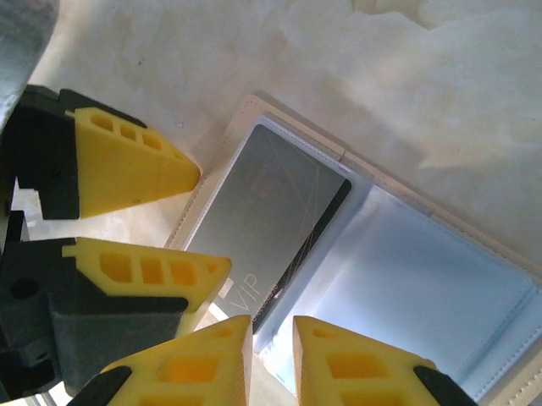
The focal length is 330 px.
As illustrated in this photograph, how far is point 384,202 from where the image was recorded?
13.8 cm

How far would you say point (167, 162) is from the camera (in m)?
0.164

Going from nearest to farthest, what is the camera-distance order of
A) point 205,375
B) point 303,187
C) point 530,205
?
point 205,375 < point 530,205 < point 303,187

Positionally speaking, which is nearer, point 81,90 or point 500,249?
point 500,249

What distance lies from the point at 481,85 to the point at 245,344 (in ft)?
0.407

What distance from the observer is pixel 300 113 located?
15.9 centimetres

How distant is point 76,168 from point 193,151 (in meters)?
0.061

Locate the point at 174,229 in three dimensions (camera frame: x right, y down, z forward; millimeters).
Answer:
(-56, 13, 193)

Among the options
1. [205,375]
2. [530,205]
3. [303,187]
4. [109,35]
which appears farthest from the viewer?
[109,35]

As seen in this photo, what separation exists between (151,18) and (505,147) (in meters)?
0.210

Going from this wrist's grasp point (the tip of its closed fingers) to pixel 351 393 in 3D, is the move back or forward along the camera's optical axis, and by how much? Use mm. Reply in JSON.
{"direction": "back", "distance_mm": 36}

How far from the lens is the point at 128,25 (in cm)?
22.1

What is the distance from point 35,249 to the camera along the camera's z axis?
0.303ft

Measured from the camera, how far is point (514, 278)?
0.115 metres

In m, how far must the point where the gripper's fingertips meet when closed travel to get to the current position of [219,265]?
0.045

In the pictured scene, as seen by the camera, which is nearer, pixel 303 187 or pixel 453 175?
pixel 453 175

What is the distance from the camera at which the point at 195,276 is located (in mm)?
119

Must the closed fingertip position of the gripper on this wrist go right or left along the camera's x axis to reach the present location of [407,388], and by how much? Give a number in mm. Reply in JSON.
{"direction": "right", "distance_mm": 23}

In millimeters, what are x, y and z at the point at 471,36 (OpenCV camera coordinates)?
(77, -65, 126)

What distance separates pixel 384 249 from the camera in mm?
133

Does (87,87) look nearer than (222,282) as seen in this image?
No

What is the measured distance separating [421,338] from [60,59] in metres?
0.305

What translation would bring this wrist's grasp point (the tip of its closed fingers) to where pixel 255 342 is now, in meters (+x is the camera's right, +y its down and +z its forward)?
(-0.008, 0.030, 0.065)

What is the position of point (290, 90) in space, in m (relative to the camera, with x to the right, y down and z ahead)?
(0.009, -0.056, 0.162)

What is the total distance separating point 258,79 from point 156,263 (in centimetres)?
10.8

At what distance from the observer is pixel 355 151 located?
0.477ft

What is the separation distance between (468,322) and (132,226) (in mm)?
185
